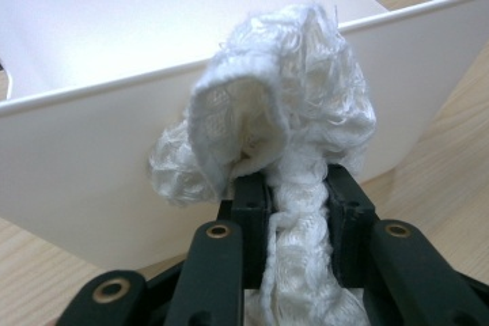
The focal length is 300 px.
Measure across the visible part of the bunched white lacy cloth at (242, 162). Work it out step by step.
Real span ≈ 7.4 cm
Endpoints: (150, 160), (359, 166)
Span in the image = √((359 − 150)² + (166 − 160)²) = 209 px
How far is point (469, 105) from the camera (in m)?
0.279
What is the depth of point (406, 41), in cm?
11.1
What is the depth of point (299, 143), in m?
0.090
